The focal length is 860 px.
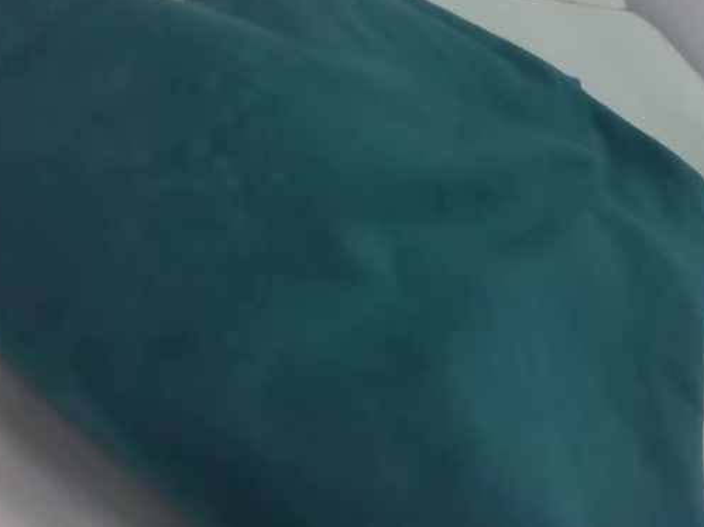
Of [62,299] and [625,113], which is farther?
[625,113]

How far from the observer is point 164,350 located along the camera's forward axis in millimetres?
185

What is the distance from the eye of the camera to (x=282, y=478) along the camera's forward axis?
0.597ft

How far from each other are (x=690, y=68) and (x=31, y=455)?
616 mm

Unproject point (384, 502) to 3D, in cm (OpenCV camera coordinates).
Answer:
(0.7, 5.1, 18.4)

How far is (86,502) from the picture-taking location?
18.4 centimetres

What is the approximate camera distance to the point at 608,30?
0.612 meters

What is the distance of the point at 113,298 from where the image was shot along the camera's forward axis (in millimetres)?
186

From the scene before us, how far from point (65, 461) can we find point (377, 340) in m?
0.074

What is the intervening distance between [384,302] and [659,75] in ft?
1.556

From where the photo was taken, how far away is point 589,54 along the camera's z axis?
55.5 centimetres

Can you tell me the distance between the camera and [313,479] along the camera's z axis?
18.3 cm

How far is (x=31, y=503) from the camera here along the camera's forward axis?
17.8 centimetres

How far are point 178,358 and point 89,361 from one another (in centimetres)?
1.9

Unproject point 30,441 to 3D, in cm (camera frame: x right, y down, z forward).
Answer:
(-6.8, 3.8, 18.6)

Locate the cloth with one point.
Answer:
(359, 279)

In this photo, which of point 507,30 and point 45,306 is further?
point 507,30
